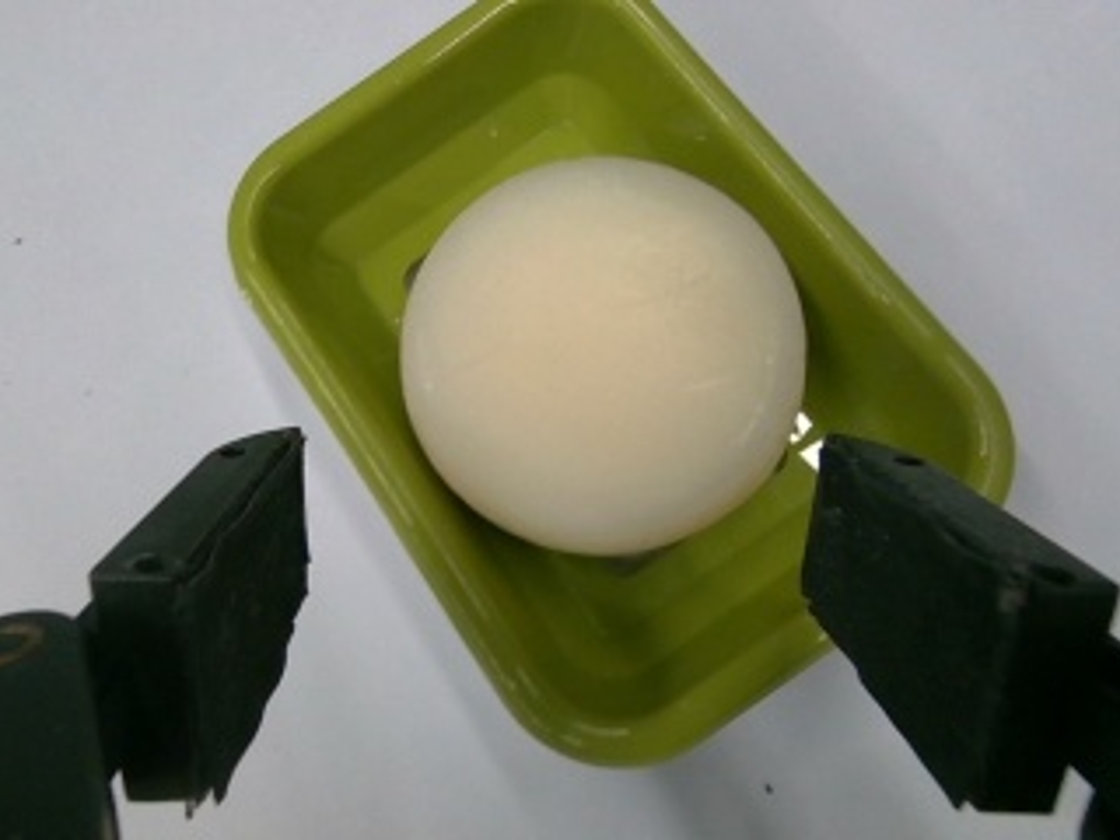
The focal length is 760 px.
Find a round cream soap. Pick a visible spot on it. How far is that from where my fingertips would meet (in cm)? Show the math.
Where the fingertips would meet: pixel (541, 463), depth ≈ 11.2 cm
Round cream soap: pixel (600, 355), depth ≈ 11.7 cm
Forward = object depth − fingertip depth = 11.7 − 11.2 = 0.5 cm
Right of the fingertips ≈ 0.9 cm
Down from the fingertips ≈ -1.6 cm
Distance = √(forward² + right² + down²) = √(0.5² + 0.9² + (-1.6)²) = 1.9 cm
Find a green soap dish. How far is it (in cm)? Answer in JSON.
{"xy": [320, 225], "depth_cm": 15.8}
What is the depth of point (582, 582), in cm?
15.0
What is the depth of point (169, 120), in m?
0.190
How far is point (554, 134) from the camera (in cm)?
16.6
